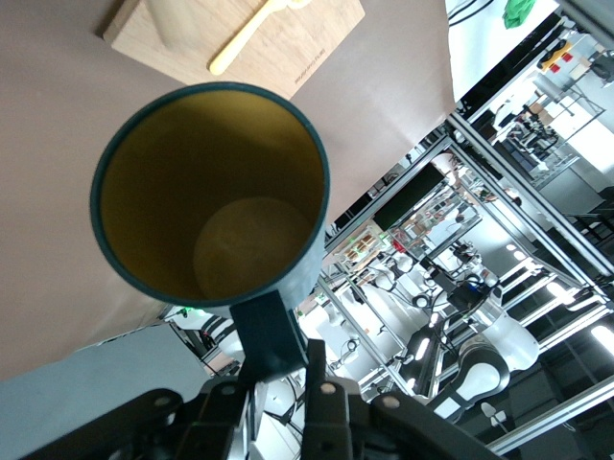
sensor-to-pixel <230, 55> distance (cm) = 46.7
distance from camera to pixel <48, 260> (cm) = 58.9
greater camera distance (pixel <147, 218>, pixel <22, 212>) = pixel <22, 212>
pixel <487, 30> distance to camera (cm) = 105.9
